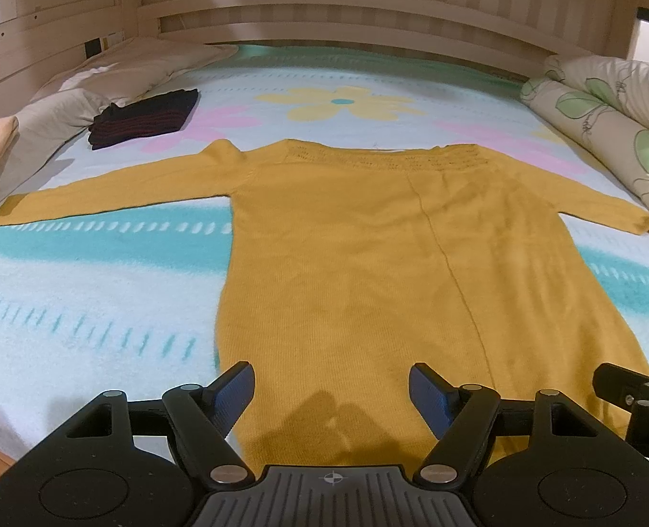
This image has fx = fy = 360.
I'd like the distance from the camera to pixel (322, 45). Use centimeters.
108.4
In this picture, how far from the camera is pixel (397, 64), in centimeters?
98.7
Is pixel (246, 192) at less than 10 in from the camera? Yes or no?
no
